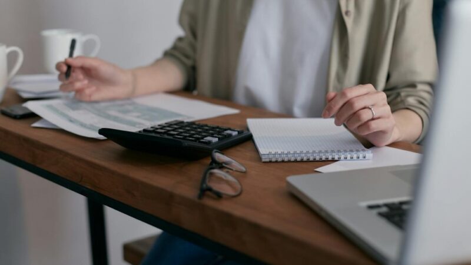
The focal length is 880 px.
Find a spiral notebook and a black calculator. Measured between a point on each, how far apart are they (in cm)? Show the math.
Spiral notebook: at (304, 140), depth ≈ 108.8 cm
Black calculator: at (178, 138), depth ≈ 102.4 cm
Gap across the image ≈ 15.1 cm
Depth gap = 108.8 - 102.4 = 6.4 cm
Straight-line distance = √(gap across the image² + depth gap²) = √(15.1² + 6.4²) = 16.4 cm
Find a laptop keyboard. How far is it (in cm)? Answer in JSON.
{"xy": [392, 211], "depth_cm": 83.5}
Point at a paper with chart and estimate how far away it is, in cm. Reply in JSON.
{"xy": [122, 112], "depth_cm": 124.3}
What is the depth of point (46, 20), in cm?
170.1
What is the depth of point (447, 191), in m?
0.712
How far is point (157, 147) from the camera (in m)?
1.012
